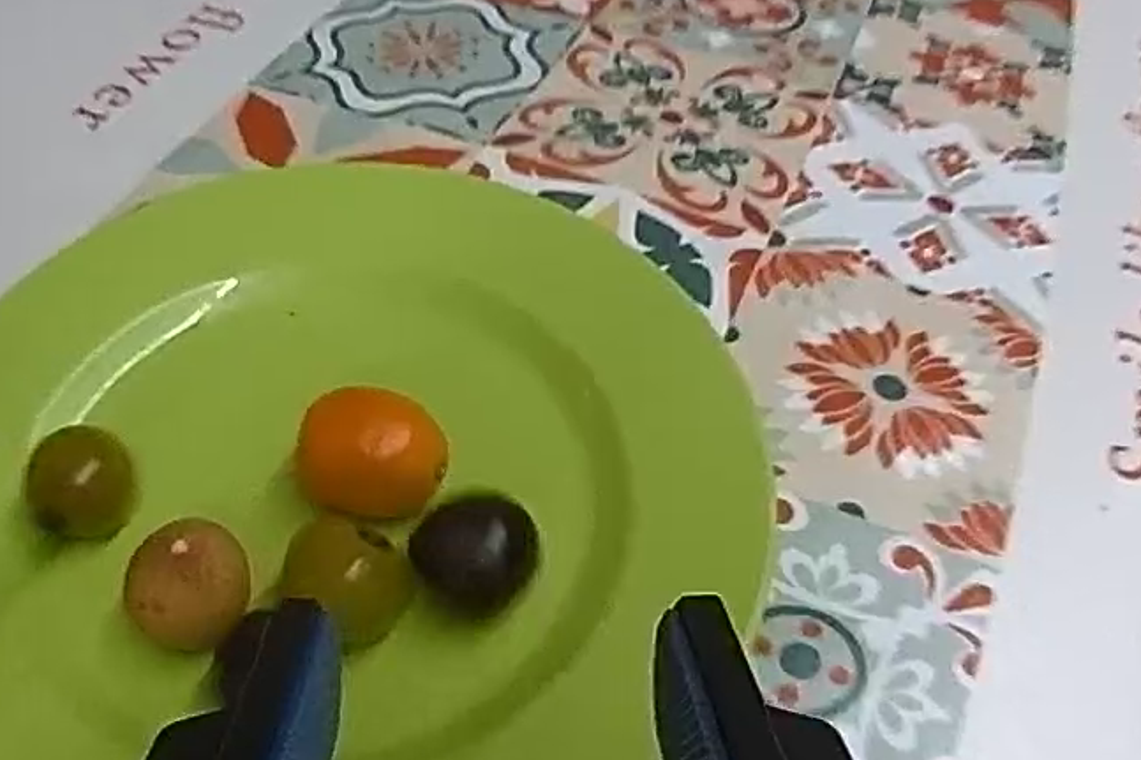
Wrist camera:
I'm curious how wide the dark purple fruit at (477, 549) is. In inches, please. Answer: 1.1
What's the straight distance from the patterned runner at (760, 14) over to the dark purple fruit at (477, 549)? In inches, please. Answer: 11.4
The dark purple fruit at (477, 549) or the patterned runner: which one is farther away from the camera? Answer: patterned runner
